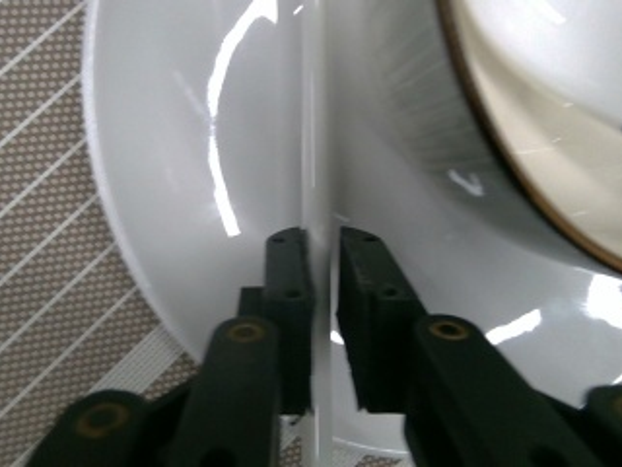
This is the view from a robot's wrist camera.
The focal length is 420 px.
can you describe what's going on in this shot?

a black two-fingered gripper is reaching in from the bottom, with a thin white stick-like thing between its fingers. behind it there's a shiny white dish, with a brown-rimmed piece of crockery at the upper right. it all sits on a brownish woven surface.

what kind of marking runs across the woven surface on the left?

pale diagonal stripes

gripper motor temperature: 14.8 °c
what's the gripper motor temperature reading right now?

it's reading 14.8 °c.

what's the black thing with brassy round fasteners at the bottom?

that's the robot's gripper.

Which is the more distant of the spot at pixel x=463, y=308 and the spot at pixel x=166, y=230? Format: JSON

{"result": "spot at pixel x=463, y=308"}

